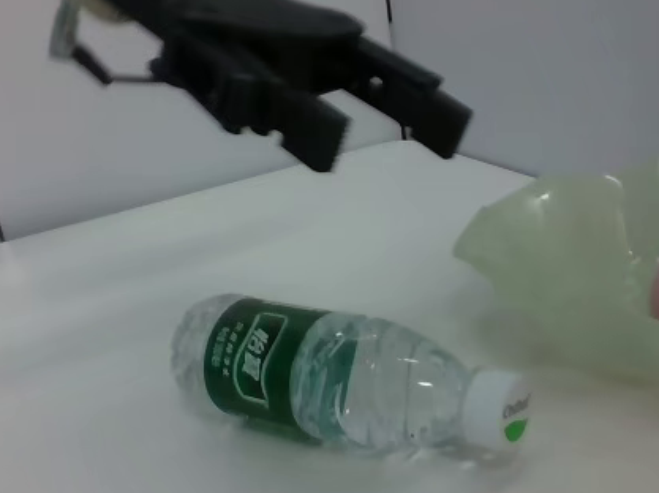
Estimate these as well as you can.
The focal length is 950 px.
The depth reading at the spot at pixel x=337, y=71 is 40 centimeters.
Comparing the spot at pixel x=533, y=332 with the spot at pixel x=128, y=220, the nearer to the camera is the spot at pixel x=533, y=332.
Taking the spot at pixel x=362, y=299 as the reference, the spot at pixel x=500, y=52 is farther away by 19 centimeters.
